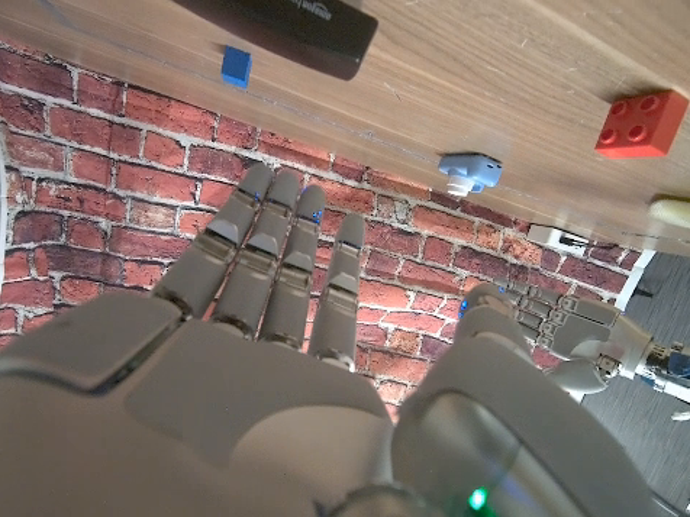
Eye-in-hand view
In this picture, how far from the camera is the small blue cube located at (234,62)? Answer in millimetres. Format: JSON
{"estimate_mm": 322}
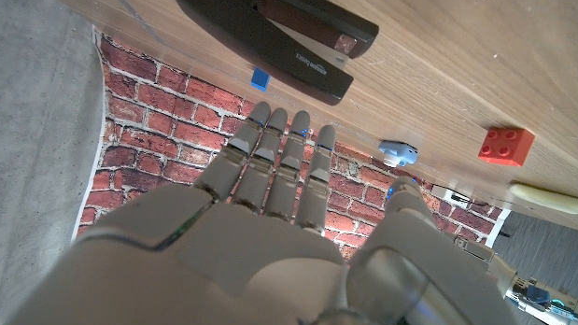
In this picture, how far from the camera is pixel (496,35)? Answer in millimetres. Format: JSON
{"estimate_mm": 125}
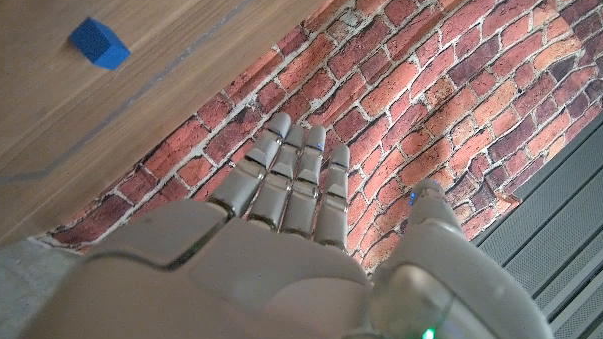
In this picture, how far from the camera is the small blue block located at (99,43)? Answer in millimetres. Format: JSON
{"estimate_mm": 211}
